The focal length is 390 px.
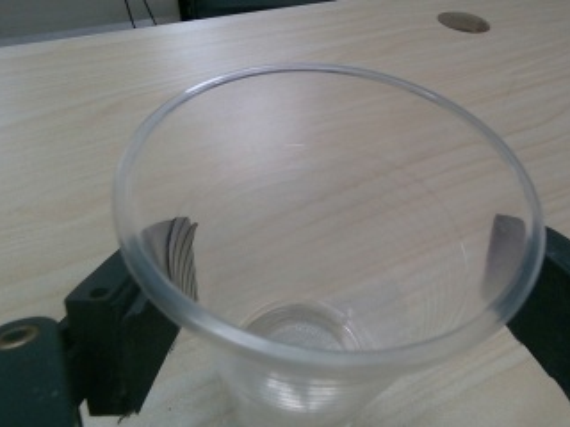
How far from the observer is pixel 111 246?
0.546ft

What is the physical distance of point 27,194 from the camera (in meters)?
0.185

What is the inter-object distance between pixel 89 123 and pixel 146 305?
19.0 cm

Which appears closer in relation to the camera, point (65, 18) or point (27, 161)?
point (27, 161)

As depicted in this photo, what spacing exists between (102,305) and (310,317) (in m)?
0.088

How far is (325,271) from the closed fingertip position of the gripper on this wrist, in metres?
0.045

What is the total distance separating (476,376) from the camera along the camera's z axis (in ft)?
0.437

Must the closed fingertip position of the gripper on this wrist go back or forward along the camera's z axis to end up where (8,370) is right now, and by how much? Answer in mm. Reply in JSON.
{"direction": "back", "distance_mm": 57}

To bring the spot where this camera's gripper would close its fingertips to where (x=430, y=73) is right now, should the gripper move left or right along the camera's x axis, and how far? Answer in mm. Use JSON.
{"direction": "right", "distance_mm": 92}

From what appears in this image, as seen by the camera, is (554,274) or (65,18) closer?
(554,274)

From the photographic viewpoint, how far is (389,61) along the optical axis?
0.952 ft

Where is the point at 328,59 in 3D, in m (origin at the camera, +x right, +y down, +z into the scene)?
(0.033, -0.116, 0.289)

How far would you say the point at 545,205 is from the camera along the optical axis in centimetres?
19.2

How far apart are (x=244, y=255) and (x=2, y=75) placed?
22.0 cm

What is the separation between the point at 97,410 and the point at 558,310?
3.42 inches

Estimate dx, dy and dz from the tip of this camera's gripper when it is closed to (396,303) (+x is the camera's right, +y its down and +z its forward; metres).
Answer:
(0.024, 0.025, 0.023)

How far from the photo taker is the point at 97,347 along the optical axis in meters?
0.065

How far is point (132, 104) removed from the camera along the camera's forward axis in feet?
0.782

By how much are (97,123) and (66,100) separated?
3.3 cm

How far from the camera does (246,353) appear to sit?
0.174 ft

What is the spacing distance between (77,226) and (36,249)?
18mm

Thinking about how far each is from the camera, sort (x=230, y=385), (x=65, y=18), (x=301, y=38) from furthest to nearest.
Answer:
1. (x=65, y=18)
2. (x=301, y=38)
3. (x=230, y=385)

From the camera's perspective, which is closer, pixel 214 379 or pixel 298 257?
pixel 214 379

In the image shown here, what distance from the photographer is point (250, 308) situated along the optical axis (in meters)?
0.139

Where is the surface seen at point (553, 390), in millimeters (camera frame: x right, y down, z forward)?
(94, 62, 130)

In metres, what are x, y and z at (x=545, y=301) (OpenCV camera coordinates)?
(0.052, 0.017, 0.073)

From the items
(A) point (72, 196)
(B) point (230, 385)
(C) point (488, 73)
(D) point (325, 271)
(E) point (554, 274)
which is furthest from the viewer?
(C) point (488, 73)
